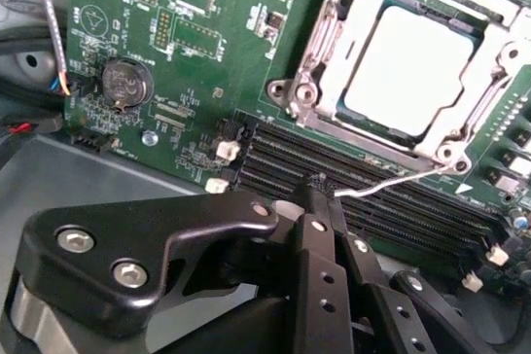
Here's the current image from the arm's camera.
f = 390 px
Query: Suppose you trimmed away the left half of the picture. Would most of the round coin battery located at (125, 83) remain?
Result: no
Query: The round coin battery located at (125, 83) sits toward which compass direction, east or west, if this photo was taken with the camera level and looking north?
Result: west
